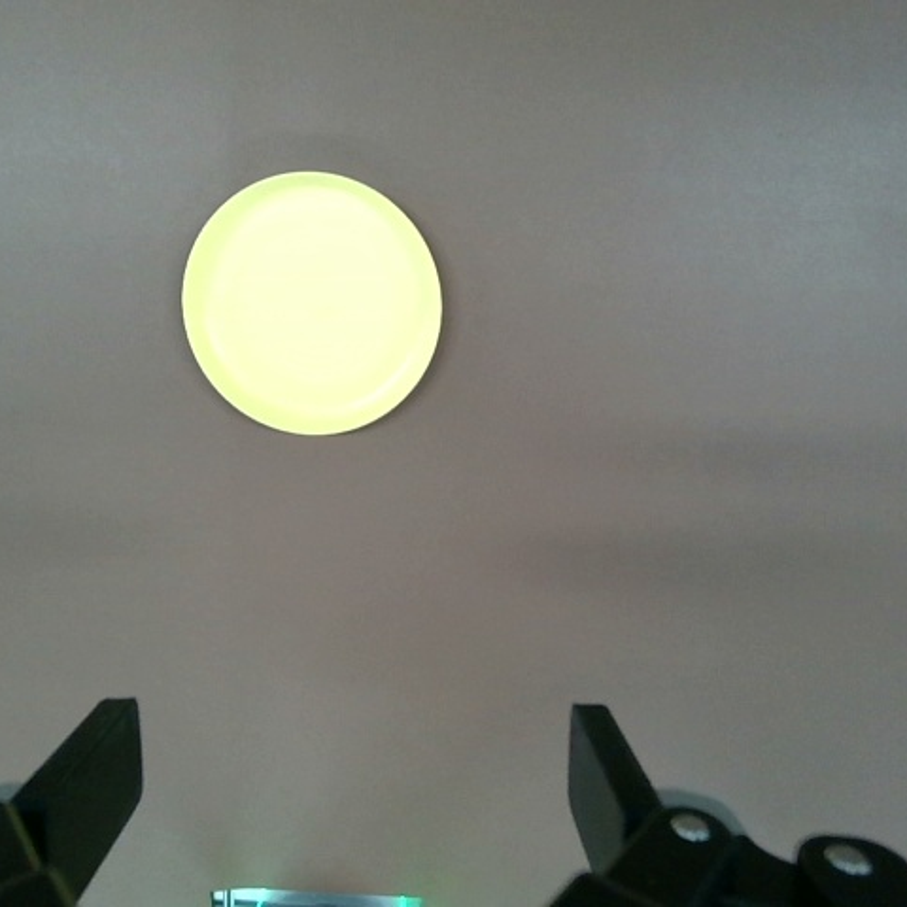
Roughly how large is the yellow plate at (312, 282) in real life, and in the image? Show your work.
Physical span ≈ 18.6 cm
Opposite edges: (312, 172), (312, 433)
Apparent span = 433 - 172 = 261 px
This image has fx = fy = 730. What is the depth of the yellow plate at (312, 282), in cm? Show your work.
Depth = focal length * physical span / apparent span = 730 * 18.6 / 261 = 52.0 cm
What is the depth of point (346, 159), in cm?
51.2
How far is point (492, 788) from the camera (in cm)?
64.7
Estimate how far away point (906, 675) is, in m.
0.616
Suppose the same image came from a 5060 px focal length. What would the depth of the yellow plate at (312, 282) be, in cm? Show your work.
Depth = focal length * physical span / apparent span = 5060 * 18.6 / 261 = 360.6 cm
